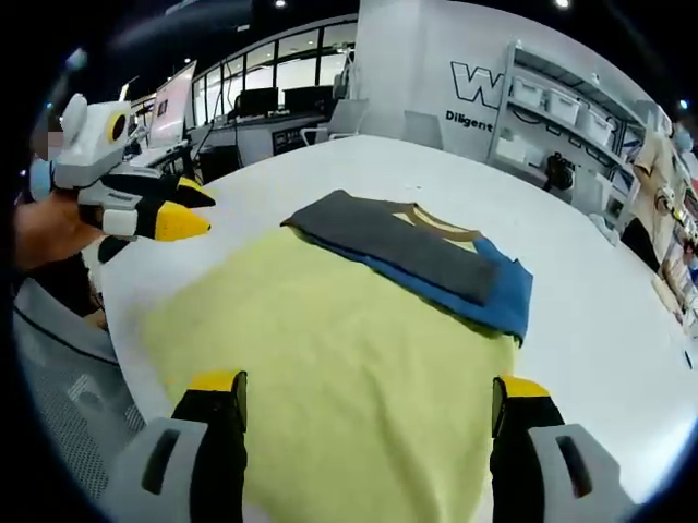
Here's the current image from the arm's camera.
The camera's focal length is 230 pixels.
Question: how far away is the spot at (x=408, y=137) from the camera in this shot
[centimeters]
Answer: 159 centimeters

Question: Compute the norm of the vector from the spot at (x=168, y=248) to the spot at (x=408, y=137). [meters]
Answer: 1.81 meters

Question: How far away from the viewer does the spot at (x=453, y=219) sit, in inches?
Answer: 15 inches

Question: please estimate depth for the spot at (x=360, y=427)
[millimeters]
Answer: 138 millimeters

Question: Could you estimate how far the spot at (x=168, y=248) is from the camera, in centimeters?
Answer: 27 centimeters

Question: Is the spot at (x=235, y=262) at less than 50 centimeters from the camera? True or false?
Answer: true

